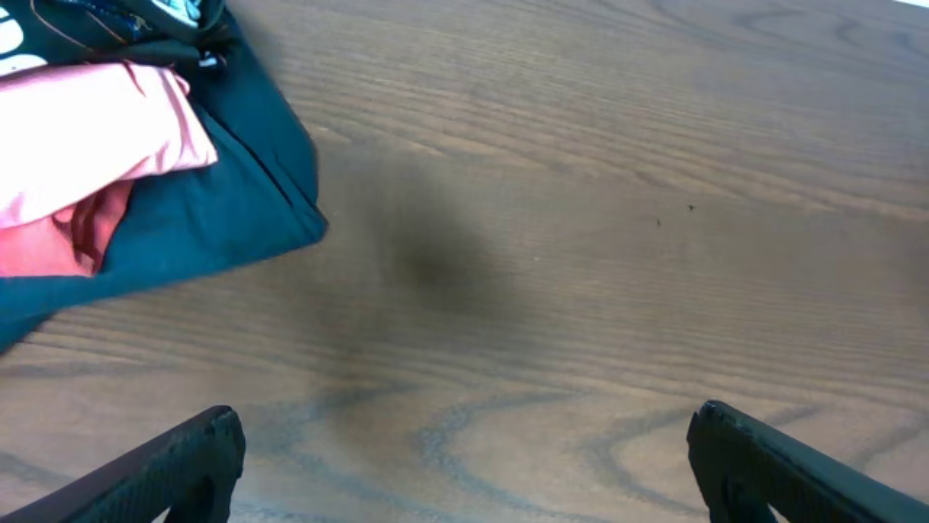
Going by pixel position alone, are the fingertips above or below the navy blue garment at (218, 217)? Below.
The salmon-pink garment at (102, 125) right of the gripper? No.
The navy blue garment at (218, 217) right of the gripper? No.
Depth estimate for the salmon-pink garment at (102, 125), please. ~8.6 inches.
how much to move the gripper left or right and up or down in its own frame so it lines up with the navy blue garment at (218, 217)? 5.7 inches left, 1.0 inches down.
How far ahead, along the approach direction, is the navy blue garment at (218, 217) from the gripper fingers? ~7.4 inches.
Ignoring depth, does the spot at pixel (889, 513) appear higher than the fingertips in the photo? No.
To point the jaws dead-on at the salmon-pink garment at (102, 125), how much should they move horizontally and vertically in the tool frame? 6.7 inches left, 1.3 inches up.
